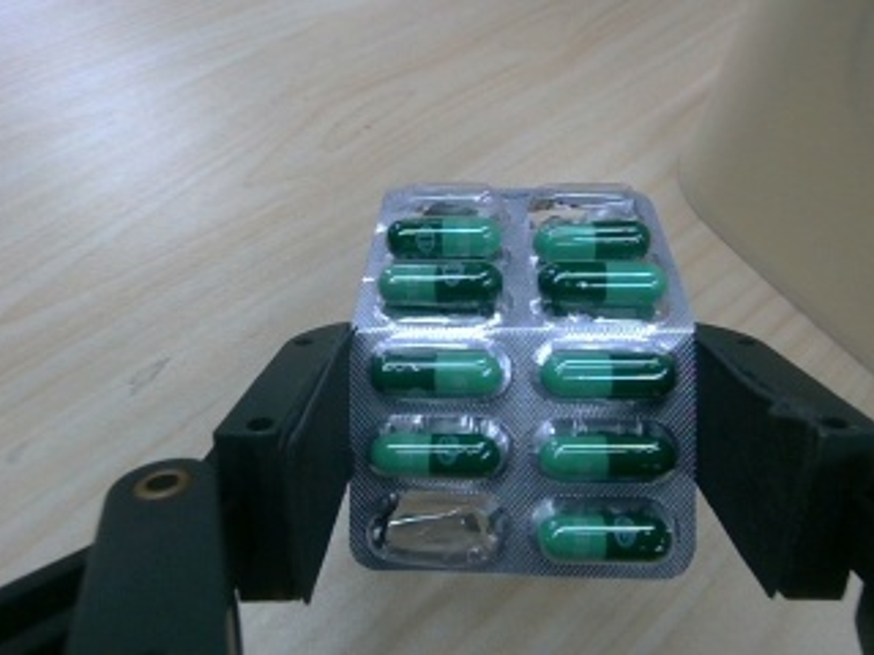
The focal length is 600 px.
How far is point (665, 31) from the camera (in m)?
0.215
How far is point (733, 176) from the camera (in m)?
0.157
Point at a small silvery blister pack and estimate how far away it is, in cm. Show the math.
Location: (525, 388)
Endpoints: (353, 382), (695, 382)
Size in pixels = 695 − 353 = 342 px
True size ≈ 5.4 cm
Distance from the camera = focal length × true size / size in pixels = 600 × 5.4 / 342 = 9.5 cm
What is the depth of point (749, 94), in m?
0.140
